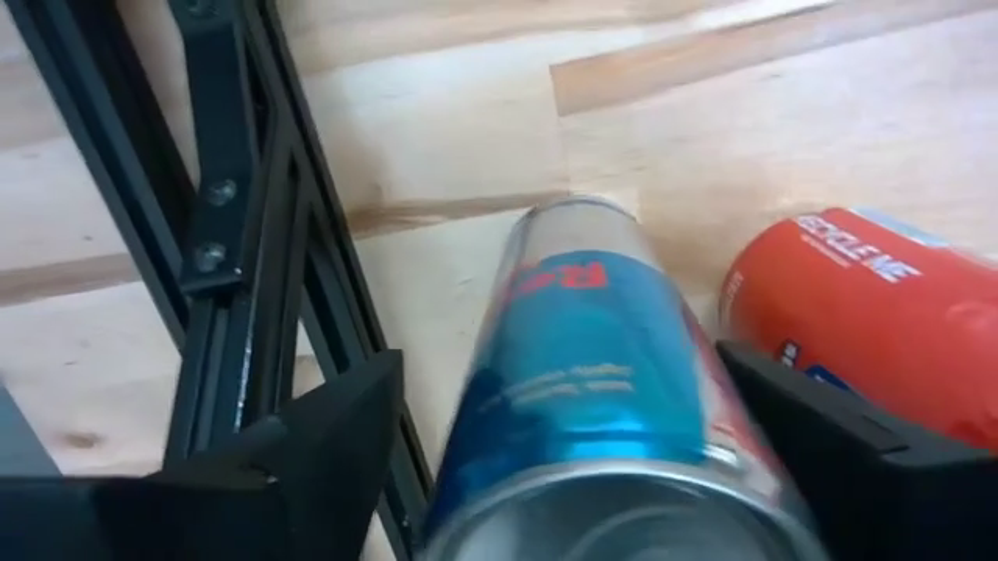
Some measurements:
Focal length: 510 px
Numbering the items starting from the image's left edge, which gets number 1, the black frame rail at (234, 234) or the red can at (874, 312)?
the black frame rail
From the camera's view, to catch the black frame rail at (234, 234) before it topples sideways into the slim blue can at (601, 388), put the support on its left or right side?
right
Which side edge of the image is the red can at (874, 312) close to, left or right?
right
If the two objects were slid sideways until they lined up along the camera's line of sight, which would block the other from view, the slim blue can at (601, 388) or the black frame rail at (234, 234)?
the slim blue can
